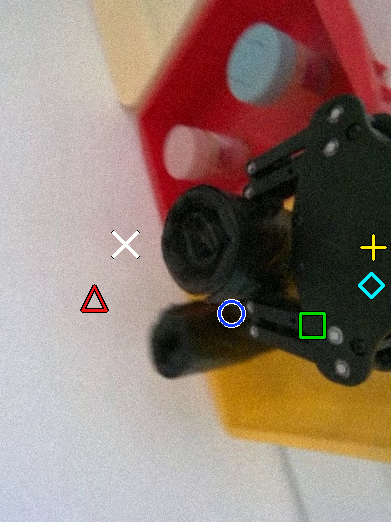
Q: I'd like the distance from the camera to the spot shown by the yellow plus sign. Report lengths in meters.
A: 0.088 metres.
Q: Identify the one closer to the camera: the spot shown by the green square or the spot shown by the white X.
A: The spot shown by the green square.
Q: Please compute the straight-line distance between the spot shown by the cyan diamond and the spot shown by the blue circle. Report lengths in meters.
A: 0.146 metres.
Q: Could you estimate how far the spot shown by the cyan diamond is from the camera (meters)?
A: 0.089 metres.
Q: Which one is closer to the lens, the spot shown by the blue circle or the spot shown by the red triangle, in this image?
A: The spot shown by the blue circle.
